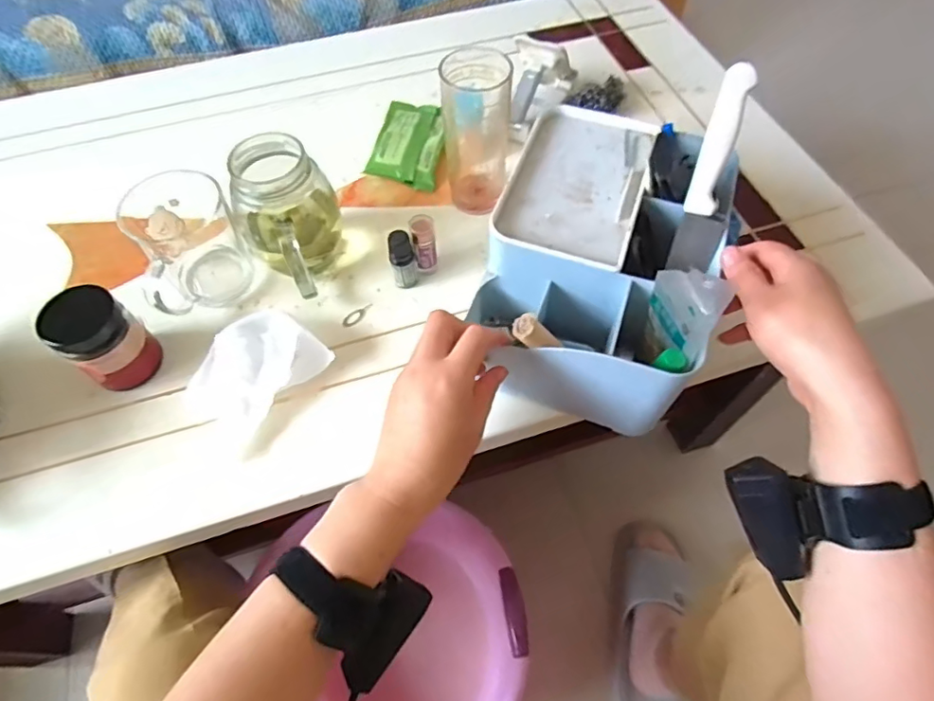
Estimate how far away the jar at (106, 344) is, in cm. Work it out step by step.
Edge pixels: (50, 299), (155, 374)
Physical span ≈ 11.0 cm
Span in the image = √((155 - 50)² + (374 - 299)²) = 129 px
Focal length ≈ 540 px
Depth = focal length · physical span / span in the image = 540 · 11.0 / 129 = 46.0 cm
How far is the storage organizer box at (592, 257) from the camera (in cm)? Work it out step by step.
Edge pixels: (642, 121), (566, 414)
Physical span ≈ 26.2 cm
Span in the image = √((642 - 566)² + (414 - 121)²) = 303 px
Depth = focal length · physical span / span in the image = 540 · 26.2 / 303 = 46.7 cm
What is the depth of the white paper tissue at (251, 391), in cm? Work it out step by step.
Edge pixels: (293, 318), (202, 416)
Physical span ≈ 11.6 cm
Span in the image = √((293 - 202)² + (416 - 318)²) = 134 px
Depth = focal length · physical span / span in the image = 540 · 11.6 / 134 = 46.7 cm
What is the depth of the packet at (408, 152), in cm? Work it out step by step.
Edge pixels: (431, 105), (405, 184)
Physical span ≈ 9.7 cm
Span in the image = √((431 - 405)² + (184 - 105)²) = 83 px
Depth = focal length · physical span / span in the image = 540 · 9.7 / 83 = 63.1 cm
